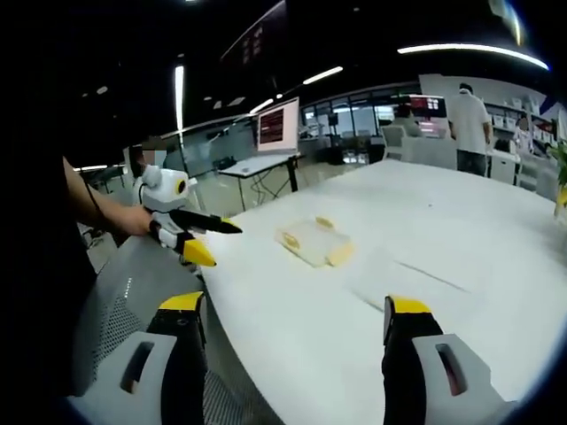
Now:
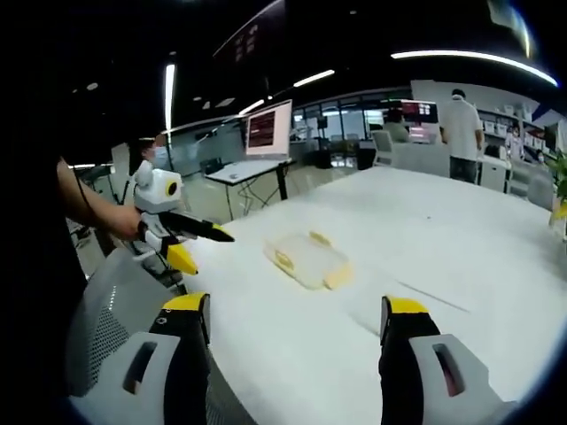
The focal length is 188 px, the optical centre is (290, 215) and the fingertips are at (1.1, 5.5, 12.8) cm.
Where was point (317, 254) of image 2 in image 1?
[323, 237]
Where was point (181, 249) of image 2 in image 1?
[198, 243]
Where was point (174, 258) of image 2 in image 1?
[192, 252]
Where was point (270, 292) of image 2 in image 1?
[278, 270]
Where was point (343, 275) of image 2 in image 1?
[345, 254]
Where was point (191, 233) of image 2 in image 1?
[201, 228]
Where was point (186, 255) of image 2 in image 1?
[204, 248]
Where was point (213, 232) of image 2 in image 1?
[222, 225]
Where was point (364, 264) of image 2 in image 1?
[366, 245]
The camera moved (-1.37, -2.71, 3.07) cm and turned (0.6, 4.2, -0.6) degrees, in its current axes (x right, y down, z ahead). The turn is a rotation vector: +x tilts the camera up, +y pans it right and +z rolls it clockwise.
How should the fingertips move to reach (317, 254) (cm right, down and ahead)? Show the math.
Same point in image 1: (323, 237)
Lens distortion: small
Corrected for the turn = (323, 237) rotated by (-0.6, -4.2, 0.6) degrees = (309, 239)
Parallax in y = 239 − 254 = -15 px
Pixels from centre = 239 − 215 = 24 px
Depth = (focal length × move down − pixels from centre × move ahead) ÷ parallax = (188 × (-2.71) − 24 × 3.07) ÷ (-15) = (-509.48 − 73.68) ÷ (-15) = -583.16 ÷ (-15) = 38.9 cm
Right of the camera ≈ 5.7 cm
Down from the camera ≈ 8.3 cm
Offset = (right, down, depth) − fingertips = (5.7, 8.3, 38.9) − (1.1, 5.5, 12.8) = (4.6, 2.8, 26.1) cm
Between the fingers? no
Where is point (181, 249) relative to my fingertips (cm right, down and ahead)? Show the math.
Same point in image 1: (198, 243)
Lens distortion: too large to triangulate
Estimated depth ≈ 21.9 cm
Right of the camera ≈ -14.7 cm
Down from the camera ≈ 4.5 cm
Offset = (right, down, depth) − fingertips = (-14.7, 4.5, 21.9) − (1.1, 5.5, 12.8) = (-15.8, -1.0, 9.1) cm
Between the fingers? no
